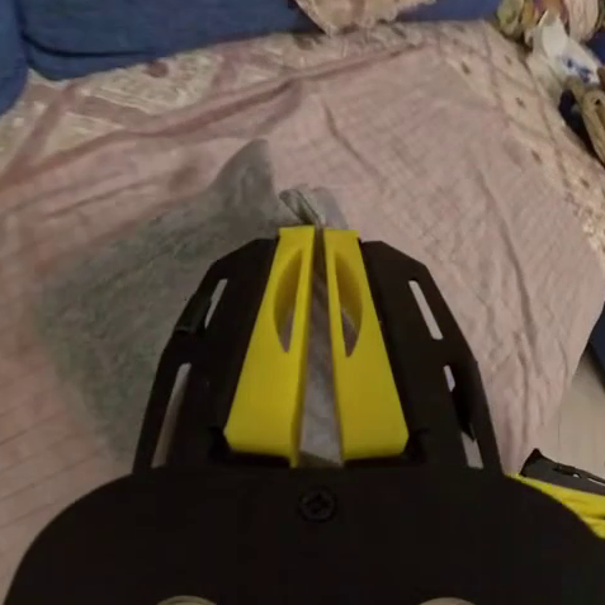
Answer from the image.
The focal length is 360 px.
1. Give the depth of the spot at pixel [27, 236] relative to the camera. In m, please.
The image puts the spot at pixel [27, 236] at a depth of 0.336 m.
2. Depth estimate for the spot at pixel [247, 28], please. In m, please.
The camera's distance to the spot at pixel [247, 28] comes out to 0.451 m.
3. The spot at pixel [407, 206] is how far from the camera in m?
The distance between the lens and the spot at pixel [407, 206] is 0.513 m.
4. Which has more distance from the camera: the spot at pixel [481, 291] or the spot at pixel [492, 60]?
Comparing how far the spot at pixel [492, 60] and the spot at pixel [481, 291] are from the camera, the farther is the spot at pixel [492, 60].
